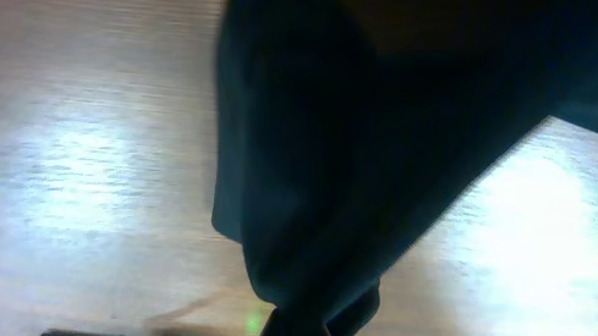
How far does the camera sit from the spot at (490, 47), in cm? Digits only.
20.1
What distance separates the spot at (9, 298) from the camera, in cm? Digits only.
34.6
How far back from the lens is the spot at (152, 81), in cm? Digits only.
22.7
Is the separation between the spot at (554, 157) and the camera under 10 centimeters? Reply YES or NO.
NO
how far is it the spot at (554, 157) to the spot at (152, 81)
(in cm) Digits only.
23.7
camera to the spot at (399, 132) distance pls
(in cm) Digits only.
21.6
